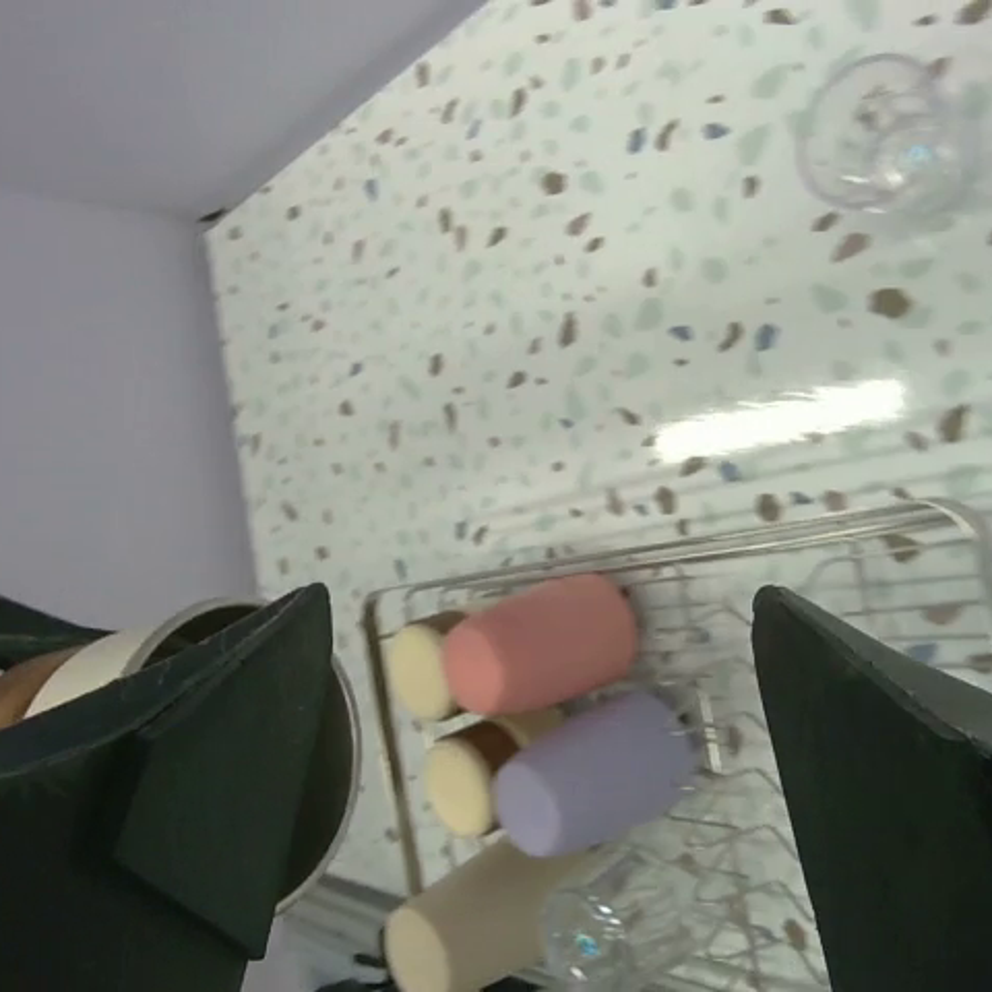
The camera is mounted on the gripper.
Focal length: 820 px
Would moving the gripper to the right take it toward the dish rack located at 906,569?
yep
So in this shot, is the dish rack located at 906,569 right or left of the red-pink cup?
right
